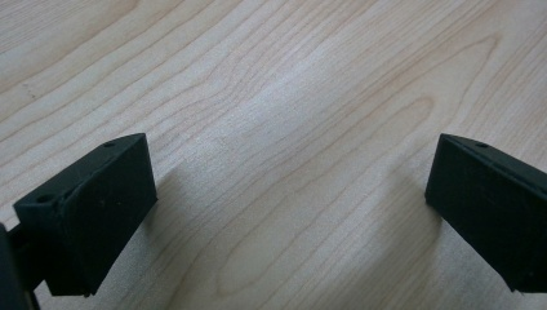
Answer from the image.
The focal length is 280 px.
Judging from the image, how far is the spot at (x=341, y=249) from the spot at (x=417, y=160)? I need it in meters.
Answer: Roughly 0.043 m.
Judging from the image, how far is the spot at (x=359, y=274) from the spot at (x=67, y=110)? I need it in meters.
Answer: Roughly 0.120 m.
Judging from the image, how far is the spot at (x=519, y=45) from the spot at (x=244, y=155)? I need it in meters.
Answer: Roughly 0.128 m.
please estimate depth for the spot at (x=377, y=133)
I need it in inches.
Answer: Approximately 4.1 in.
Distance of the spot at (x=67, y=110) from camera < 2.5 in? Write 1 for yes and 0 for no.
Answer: 0
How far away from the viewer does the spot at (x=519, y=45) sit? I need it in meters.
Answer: Roughly 0.121 m.
